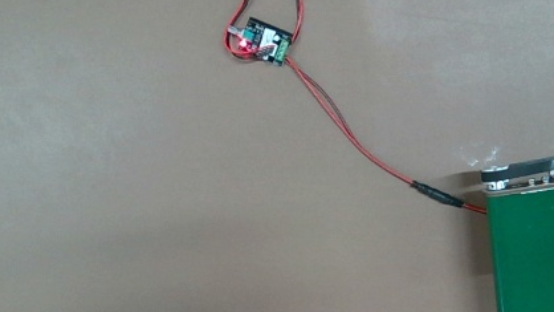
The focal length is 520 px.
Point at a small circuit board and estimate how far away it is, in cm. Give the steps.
Location: (261, 37)
Opposite edges: (242, 32), (287, 51)
Size in pixels = √((287 − 242)² + (51 − 32)²) = 49 px
Actual size ≈ 5.1 cm
Depth = focal length × actual size / size in pixels = 520 × 5.1 / 49 = 54.1 cm
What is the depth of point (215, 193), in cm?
57.1
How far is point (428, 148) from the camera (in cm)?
55.3
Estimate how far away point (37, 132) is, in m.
0.57
